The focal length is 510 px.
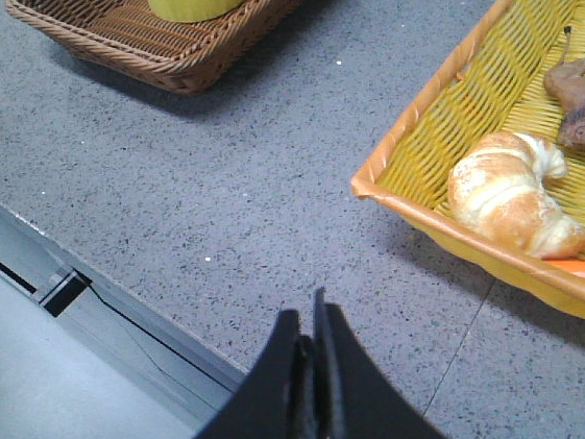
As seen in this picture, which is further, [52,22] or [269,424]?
[52,22]

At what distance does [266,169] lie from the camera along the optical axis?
16.52 inches

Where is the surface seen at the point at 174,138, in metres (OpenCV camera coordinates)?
(-0.104, -0.072, 0.453)

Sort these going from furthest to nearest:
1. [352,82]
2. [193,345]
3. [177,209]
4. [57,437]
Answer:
[57,437], [352,82], [177,209], [193,345]

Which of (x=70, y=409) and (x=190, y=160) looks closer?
(x=190, y=160)

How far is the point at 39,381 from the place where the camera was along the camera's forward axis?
1260 mm

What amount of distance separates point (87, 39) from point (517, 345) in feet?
1.34

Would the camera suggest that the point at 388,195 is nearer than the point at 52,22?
Yes

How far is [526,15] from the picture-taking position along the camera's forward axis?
0.43m

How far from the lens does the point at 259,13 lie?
44.9cm

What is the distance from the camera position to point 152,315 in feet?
1.19

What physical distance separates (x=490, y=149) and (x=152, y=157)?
0.889 ft

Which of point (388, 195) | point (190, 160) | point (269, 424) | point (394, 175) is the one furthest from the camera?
point (190, 160)

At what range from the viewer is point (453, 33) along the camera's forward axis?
1.653 ft

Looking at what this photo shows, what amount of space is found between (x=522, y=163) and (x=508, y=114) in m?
0.11

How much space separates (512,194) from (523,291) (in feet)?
0.23

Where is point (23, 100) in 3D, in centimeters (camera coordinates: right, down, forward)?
(-26.3, -11.6, 50.8)

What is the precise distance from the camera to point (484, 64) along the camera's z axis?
0.40 metres

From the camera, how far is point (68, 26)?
45.6 centimetres

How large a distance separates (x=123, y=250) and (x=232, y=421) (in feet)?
1.10

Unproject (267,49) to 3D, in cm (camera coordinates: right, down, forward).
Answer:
(-2.5, -17.1, 51.6)

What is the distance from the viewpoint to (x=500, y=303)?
328mm

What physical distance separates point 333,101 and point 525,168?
0.644ft
